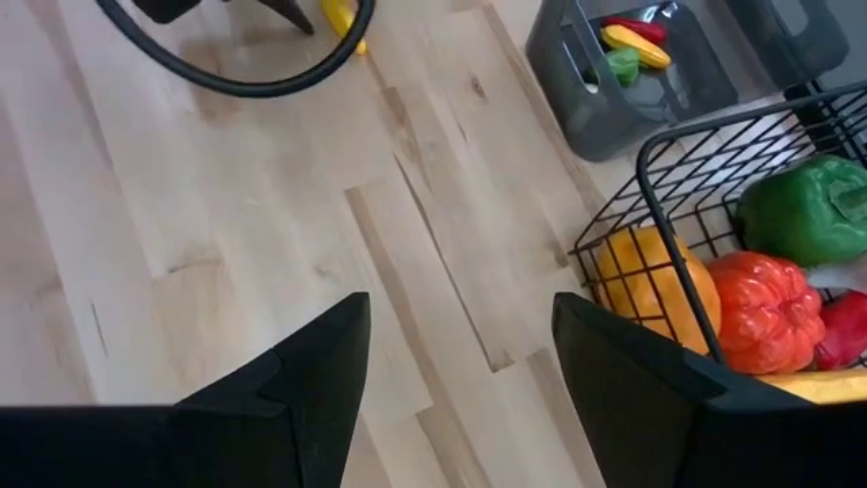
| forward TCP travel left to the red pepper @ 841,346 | 16.5 centimeters |
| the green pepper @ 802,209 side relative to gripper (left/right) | right |
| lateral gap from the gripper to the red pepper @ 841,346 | 27.7 centimeters right |
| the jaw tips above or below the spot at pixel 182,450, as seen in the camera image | above |
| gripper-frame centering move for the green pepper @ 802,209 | 23.5 centimeters right, then 2.6 centimeters down |
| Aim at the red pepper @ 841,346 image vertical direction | down |
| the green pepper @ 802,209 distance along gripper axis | 18.1 centimeters |
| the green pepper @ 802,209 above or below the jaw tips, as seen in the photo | above |
